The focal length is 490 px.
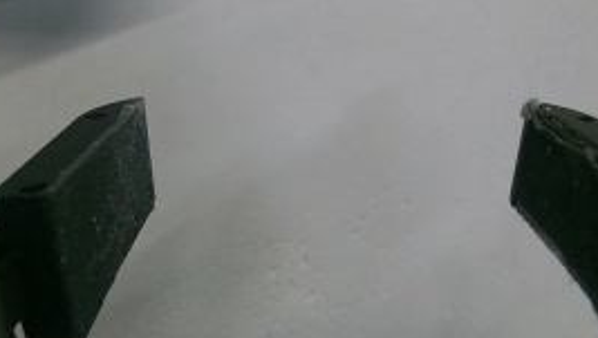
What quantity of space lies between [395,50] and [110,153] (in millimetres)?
116

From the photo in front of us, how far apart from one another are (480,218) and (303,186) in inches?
2.21

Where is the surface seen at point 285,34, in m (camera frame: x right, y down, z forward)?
(-0.005, -0.047, 0.167)

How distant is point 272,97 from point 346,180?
0.036m

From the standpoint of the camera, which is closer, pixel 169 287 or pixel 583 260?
pixel 583 260

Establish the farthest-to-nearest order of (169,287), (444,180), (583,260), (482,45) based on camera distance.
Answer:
(482,45) → (444,180) → (169,287) → (583,260)

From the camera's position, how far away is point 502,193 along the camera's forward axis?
0.156 m

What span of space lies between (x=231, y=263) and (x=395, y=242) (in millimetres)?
48

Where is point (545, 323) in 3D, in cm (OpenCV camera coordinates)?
(7.1, 4.4, 14.1)

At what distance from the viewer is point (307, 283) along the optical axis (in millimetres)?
135

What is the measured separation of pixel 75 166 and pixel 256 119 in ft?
0.263

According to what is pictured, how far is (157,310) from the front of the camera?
4.97 inches

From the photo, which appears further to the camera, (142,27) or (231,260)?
(142,27)

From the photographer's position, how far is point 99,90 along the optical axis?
14.8 cm

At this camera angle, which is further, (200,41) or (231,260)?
(200,41)

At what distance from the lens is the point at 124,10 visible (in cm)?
16.1

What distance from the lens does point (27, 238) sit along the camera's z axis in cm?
7.1

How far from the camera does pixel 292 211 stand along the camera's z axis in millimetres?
142

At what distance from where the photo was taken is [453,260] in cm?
14.4

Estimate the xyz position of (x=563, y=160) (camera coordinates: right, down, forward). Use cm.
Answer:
(4.8, -0.2, 8.8)

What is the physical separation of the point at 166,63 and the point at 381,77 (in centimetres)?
7.2

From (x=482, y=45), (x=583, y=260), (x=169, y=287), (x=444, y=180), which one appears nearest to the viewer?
(x=583, y=260)

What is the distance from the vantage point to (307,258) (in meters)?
0.137
